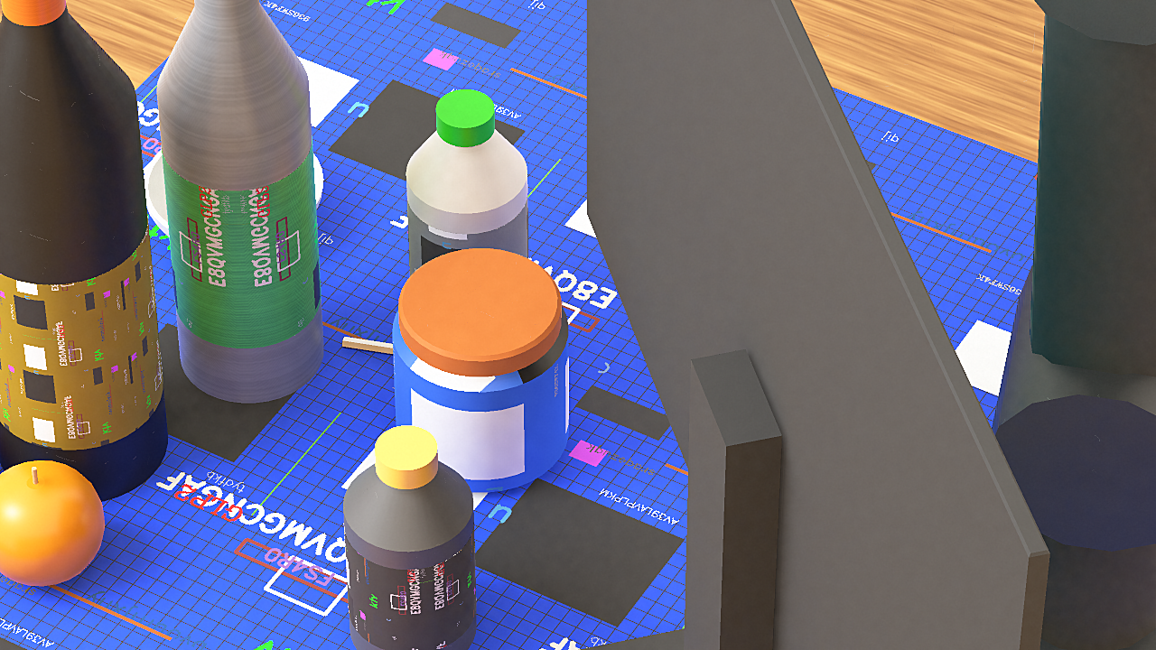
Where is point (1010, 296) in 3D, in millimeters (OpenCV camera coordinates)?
(231, -15, 2378)

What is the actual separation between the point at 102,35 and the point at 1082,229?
6.455 feet

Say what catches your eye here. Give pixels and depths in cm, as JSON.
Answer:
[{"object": "jar", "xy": [484, 365], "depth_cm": 220.7}]

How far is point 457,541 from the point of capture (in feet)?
7.006

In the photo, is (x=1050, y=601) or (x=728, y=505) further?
(x=1050, y=601)

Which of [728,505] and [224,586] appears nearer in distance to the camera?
[728,505]

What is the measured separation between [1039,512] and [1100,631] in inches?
3.98

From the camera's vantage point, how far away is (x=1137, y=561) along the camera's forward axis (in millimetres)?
2108

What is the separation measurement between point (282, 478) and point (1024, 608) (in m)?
0.754

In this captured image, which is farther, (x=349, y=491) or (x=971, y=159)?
(x=971, y=159)

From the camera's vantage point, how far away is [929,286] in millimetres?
2383

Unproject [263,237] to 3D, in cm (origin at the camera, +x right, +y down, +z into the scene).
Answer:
(-15.9, -4.4, 224.2)

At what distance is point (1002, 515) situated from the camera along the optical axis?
1.601 meters

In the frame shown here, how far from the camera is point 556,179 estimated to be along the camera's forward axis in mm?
2445

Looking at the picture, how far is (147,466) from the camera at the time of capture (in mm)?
2275

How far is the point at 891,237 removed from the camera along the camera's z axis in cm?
169.4

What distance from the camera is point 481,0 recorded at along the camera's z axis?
2.554 meters

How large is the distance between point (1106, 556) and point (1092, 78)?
0.961ft
